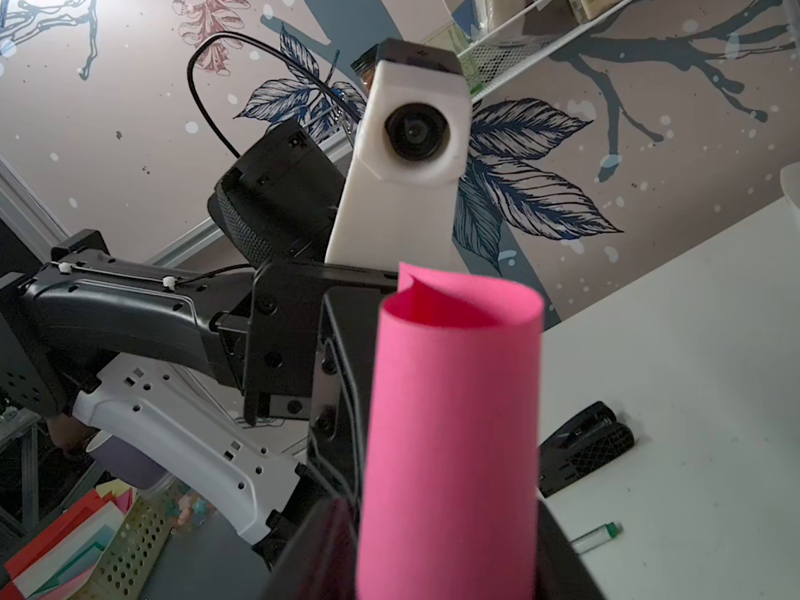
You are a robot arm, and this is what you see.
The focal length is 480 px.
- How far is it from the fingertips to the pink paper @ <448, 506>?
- 3.2 cm
